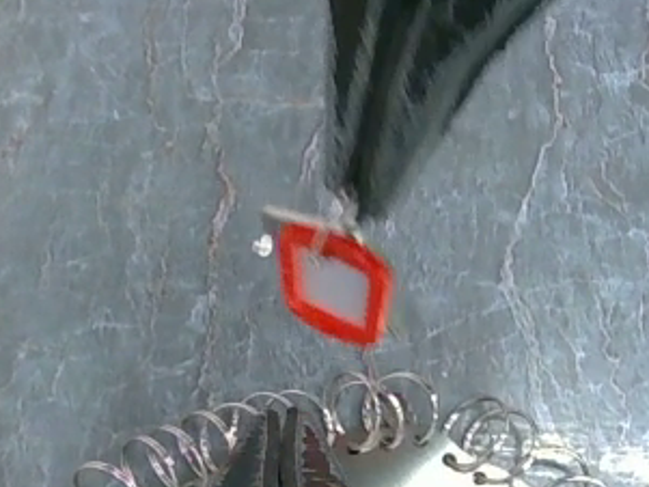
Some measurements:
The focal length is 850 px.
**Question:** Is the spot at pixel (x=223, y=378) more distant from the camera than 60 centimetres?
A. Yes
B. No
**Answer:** B.

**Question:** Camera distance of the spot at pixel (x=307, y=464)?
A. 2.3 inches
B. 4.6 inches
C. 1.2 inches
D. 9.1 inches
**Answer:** B.

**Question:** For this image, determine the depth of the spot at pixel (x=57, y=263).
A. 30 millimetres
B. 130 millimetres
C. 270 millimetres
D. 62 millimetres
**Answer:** C.

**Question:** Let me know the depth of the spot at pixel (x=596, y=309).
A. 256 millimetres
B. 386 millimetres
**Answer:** A.

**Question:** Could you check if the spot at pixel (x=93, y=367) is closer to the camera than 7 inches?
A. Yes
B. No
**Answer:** B.

